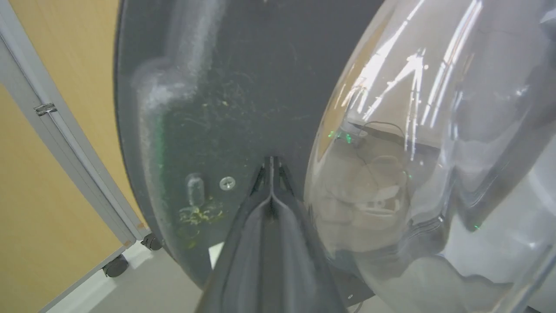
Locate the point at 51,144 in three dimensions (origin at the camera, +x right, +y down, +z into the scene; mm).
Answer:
(-504, -17, 453)

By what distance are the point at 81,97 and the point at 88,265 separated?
50.6cm

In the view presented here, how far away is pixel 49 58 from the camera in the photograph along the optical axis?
0.400m

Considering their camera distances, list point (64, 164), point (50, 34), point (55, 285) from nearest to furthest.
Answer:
point (50, 34), point (64, 164), point (55, 285)

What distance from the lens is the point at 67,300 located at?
61.9 centimetres

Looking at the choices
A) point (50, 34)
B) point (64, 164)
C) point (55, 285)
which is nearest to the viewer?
point (50, 34)

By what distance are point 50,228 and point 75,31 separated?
481mm

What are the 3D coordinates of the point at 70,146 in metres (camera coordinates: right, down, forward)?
(-0.482, -0.013, 0.478)

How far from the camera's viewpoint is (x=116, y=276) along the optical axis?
0.664 m

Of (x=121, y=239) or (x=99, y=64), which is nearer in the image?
(x=99, y=64)

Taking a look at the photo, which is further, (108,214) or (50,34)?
(108,214)

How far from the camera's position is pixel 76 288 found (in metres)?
0.648

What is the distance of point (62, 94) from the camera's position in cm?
43.4

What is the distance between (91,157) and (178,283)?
418 mm

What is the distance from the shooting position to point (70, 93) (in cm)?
44.2

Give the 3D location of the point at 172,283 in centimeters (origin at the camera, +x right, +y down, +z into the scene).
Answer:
(-30.3, 38.6, 60.9)

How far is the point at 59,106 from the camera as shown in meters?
0.439

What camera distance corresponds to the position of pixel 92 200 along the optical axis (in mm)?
552

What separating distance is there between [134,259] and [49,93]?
22.51 inches

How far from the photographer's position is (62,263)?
557mm

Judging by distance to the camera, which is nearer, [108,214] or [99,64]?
[99,64]

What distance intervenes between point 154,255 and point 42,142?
470 mm

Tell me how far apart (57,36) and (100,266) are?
0.649 m
